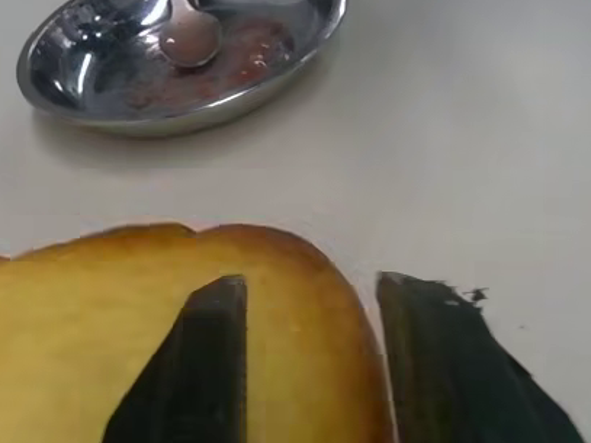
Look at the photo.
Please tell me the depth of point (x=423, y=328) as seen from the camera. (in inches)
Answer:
3.1 inches.
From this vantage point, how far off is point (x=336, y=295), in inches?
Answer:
5.4 inches.
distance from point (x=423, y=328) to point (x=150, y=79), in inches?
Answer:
About 8.2 inches, straight-line.
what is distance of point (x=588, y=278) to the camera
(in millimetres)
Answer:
It's roughly 155 millimetres from the lens.
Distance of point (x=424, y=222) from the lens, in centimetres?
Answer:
17.6 centimetres or so.
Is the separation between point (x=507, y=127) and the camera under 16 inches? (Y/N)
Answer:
Y
